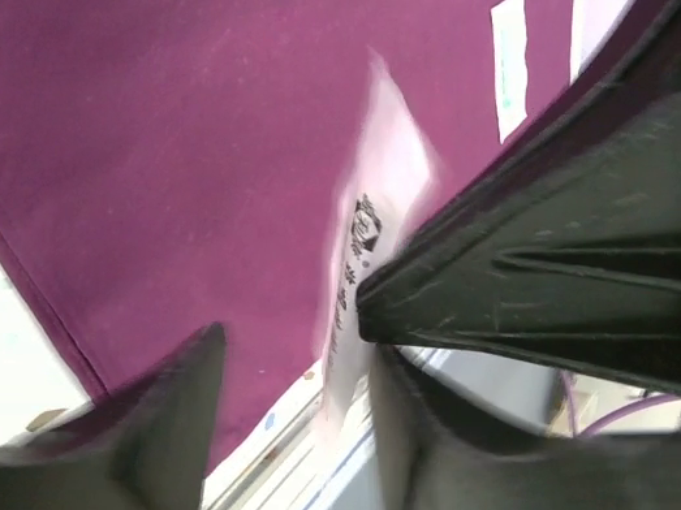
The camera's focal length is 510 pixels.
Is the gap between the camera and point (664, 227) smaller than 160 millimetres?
Yes.
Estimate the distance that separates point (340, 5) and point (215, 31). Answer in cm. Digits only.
9.2
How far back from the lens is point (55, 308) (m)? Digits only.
0.210
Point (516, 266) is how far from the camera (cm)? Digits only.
10.4
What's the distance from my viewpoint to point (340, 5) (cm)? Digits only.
29.4
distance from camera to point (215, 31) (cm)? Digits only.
23.7
